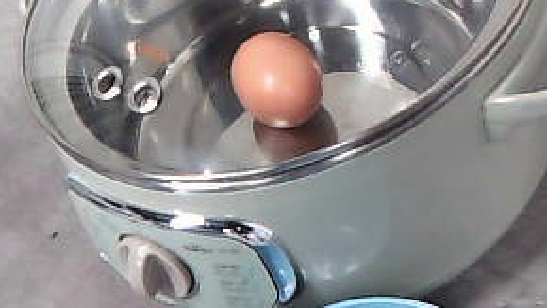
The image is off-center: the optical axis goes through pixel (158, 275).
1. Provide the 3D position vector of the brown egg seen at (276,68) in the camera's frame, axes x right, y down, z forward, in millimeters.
(59, -103, 424)
